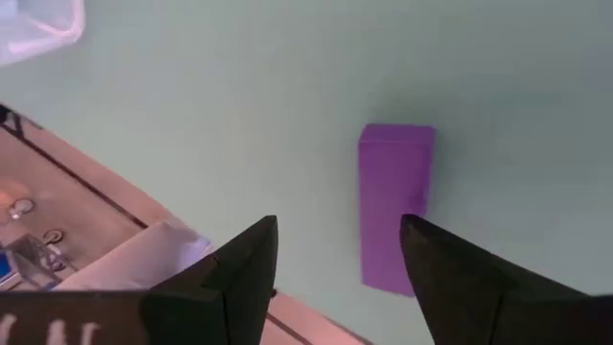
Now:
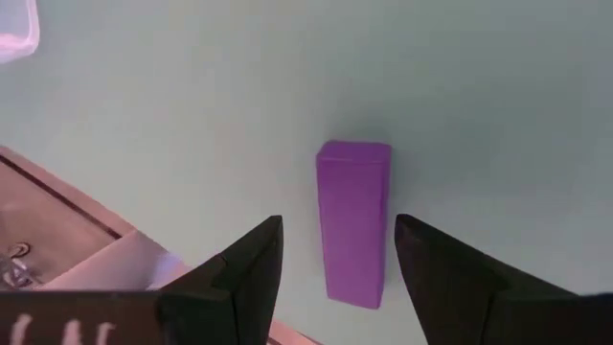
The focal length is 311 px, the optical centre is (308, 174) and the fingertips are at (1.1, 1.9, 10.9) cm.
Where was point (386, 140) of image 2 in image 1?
[430, 123]
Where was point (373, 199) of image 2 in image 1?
[414, 183]
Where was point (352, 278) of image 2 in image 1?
[390, 263]
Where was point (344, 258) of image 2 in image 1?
[383, 242]
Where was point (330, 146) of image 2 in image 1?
[372, 128]
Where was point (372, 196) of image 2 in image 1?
[413, 180]
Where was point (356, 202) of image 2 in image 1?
[400, 186]
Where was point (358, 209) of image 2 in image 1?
[402, 193]
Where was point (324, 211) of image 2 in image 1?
[362, 195]
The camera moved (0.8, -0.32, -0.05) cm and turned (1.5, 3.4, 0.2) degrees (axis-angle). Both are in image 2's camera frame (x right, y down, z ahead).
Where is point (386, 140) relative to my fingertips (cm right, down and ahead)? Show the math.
In image 1: (430, 123)
Lens distortion: small
Without the rotation = (430, 123) rotated by (-1.5, -3.4, -0.2) degrees = (409, 132)
Disparity in x = 409 - 386 = 23 px
Pixels from centre = 409 - 308 = 101 px
Depth = (focal length · move right - pixels from centre · move ahead) / disparity = (311 · 0.8 - 101 · (-0.05)) / 23 = (248.8 - (-5.05)) / 23 = 253.85 / 23 = 11.0 cm
Right of the camera = (x - centre x) · depth / focal length = (386 - 308) · 11.0 / 311 = 2.8 cm
Down from the camera = (y - centre y) · depth / focal length = (140 - 174) · 11.0 / 311 = -1.2 cm
From the fingertips = (right, down, depth) - fingertips = (2.8, -1.2, 11.0) - (1.1, 1.9, 10.9) = (1.7, -3.1, 0.1) cm
Is that point where the fingertips would close? no
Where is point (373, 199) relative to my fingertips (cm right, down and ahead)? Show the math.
In image 1: (414, 183)
Lens distortion: small
Without the rotation = (414, 183) rotated by (-1.5, -3.4, -0.2) degrees = (394, 191)
Disparity in x = 394 - 373 = 21 px
Pixels from centre = 394 - 308 = 86 px
Depth = (focal length · move right - pixels from centre · move ahead) / disparity = (311 · 0.8 - 86 · (-0.05)) / 21 = (248.8 - (-4.3)) / 21 = 253.1 / 21 = 12.1 cm
Right of the camera = (x - centre x) · depth / focal length = (373 - 308) · 12.1 / 311 = 2.5 cm
Down from the camera = (y - centre y) · depth / focal length = (199 - 174) · 12.1 / 311 = 1.0 cm
From the fingertips = (right, down, depth) - fingertips = (2.5, 1.0, 12.1) - (1.1, 1.9, 10.9) = (1.4, -0.9, 1.2) cm
Is that point where the fingertips would close? maybe
